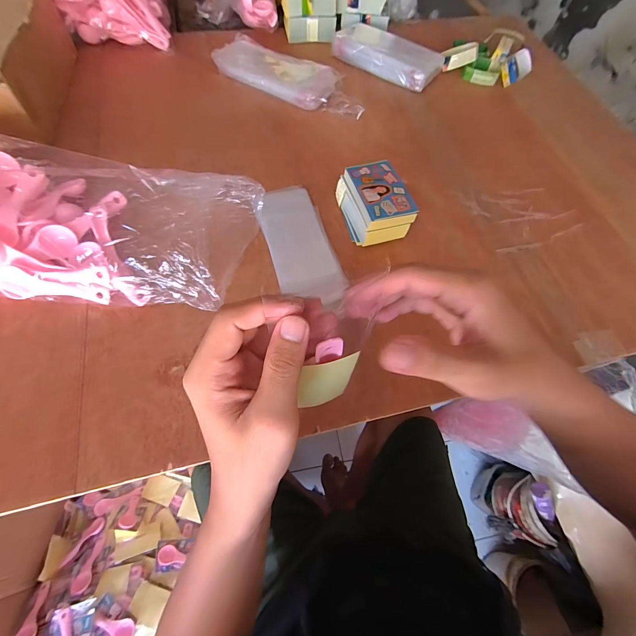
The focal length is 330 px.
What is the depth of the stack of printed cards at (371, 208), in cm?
41.8
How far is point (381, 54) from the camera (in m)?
0.587
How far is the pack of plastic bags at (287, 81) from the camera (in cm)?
55.8
